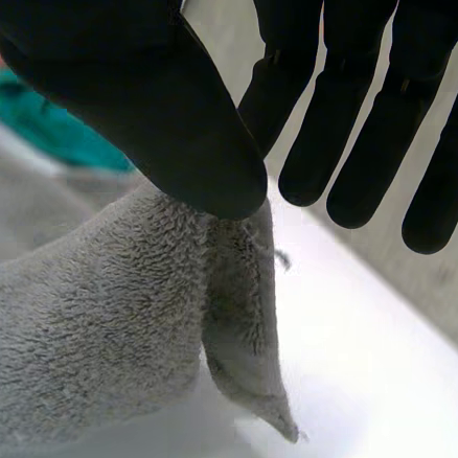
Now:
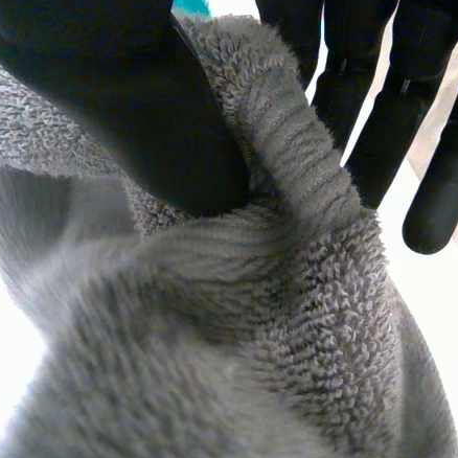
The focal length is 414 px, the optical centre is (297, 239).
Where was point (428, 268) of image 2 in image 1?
[408, 343]
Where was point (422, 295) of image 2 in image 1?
[414, 373]
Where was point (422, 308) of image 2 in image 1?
[420, 387]
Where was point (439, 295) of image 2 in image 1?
[428, 367]
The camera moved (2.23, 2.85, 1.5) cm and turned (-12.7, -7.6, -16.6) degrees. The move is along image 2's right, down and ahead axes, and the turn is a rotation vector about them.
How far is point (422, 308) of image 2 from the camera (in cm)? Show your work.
Same point in image 1: (420, 387)
Lens distortion: small
Corrected for the turn = (420, 387) rotated by (12.7, 7.6, 16.6) degrees = (438, 330)
Parallax in y = 330 - 308 = 22 px
Pixels from centre = 330 - 239 = 91 px
Depth = (focal length * move down - pixels from centre * move ahead) / parallax = (414 * 2.85 - 91 * 1.5) / 22 = (1179.9 - 136.5) / 22 = 1043.4 / 22 = 47.4 cm
